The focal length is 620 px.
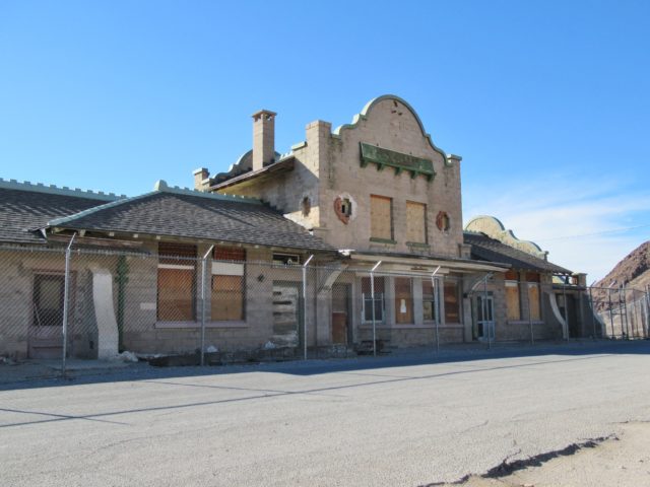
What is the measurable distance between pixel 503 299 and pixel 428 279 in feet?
16.4

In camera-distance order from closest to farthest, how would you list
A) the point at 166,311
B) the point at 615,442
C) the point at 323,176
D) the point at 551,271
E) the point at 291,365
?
the point at 615,442 < the point at 291,365 < the point at 166,311 < the point at 323,176 < the point at 551,271

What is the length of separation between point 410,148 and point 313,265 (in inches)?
258

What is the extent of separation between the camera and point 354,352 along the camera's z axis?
18078mm

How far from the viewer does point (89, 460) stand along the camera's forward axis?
5297 millimetres

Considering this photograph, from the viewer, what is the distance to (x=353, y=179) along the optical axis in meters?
22.4

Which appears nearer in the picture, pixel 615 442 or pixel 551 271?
pixel 615 442

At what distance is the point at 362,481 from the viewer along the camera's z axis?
4793 mm

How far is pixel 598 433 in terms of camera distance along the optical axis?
6.81m

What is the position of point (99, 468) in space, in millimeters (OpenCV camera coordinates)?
(-1841, 1832, 5059)

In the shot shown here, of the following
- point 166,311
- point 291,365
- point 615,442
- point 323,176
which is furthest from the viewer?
point 323,176

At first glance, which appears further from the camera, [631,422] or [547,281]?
[547,281]

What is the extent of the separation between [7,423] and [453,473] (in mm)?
4958

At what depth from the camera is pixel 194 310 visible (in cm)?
1819

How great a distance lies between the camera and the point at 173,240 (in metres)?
17.0

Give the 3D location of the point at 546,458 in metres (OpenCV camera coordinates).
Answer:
(2.06, 1.99, 5.76)

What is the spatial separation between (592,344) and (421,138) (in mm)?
10667

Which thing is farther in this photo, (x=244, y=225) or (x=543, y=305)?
(x=543, y=305)

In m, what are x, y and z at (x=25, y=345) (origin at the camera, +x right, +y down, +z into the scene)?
(-7.22, 2.46, 14.99)

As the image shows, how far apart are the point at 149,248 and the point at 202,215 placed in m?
2.50

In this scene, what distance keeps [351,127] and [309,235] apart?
4552mm

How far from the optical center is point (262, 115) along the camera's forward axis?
82.1ft

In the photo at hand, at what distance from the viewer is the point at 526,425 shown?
712 centimetres
